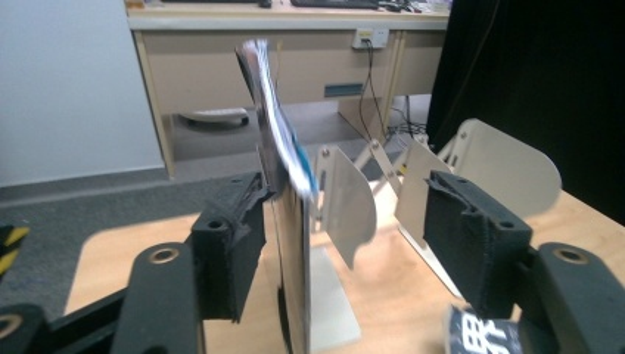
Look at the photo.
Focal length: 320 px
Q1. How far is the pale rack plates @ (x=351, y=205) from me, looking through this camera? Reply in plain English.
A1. The pale rack plates @ (x=351, y=205) has a depth from the camera of 36.3 centimeters.

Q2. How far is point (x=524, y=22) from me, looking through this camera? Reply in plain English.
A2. Point (x=524, y=22) has a depth from the camera of 131.9 centimeters.

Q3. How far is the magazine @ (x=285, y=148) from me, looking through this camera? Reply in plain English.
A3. The magazine @ (x=285, y=148) has a depth from the camera of 9.8 centimeters.

